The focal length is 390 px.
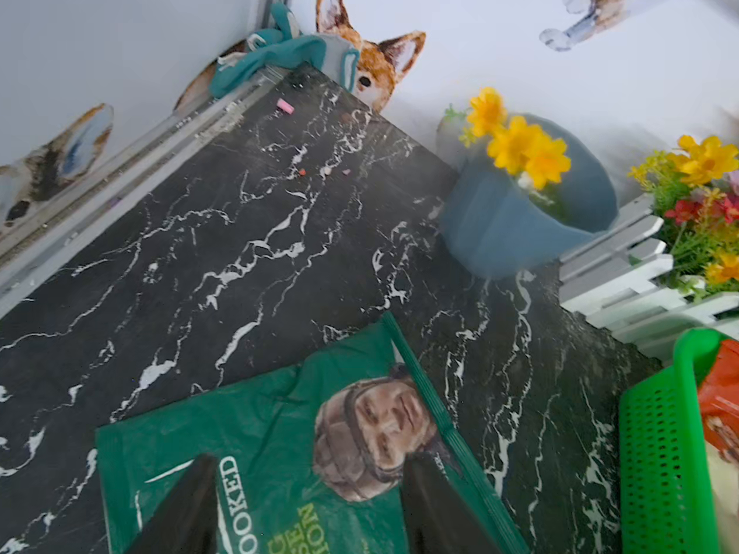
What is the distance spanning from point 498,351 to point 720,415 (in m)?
0.193

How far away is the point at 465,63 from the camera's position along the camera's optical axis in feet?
1.534

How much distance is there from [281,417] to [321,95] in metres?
0.374

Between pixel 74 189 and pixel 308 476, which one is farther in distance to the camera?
pixel 74 189

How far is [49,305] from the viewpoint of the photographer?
26.8 centimetres

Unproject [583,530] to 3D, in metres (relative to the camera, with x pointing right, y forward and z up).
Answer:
(0.183, 0.385, -0.207)

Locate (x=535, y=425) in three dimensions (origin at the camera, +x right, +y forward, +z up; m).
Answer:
(0.156, 0.412, -0.133)

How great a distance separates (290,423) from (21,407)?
183 mm

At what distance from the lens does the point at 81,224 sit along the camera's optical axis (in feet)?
1.037

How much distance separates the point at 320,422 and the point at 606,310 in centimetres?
35.7

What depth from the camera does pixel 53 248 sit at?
0.301 meters

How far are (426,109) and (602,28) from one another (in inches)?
7.68

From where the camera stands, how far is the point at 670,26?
0.384m

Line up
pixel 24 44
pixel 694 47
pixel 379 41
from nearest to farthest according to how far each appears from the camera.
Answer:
pixel 24 44 < pixel 694 47 < pixel 379 41

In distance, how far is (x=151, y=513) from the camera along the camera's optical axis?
244 millimetres

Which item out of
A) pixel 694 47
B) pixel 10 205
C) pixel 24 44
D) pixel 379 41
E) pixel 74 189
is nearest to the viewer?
pixel 24 44

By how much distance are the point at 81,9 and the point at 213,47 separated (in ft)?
0.670

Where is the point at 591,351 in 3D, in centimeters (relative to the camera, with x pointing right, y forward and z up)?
(24.6, 48.8, -7.8)

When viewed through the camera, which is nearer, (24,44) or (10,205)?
(24,44)

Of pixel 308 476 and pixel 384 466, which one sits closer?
pixel 308 476

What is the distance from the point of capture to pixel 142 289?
303 millimetres

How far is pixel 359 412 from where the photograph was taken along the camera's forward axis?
1.040 ft

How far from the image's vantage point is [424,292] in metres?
0.426
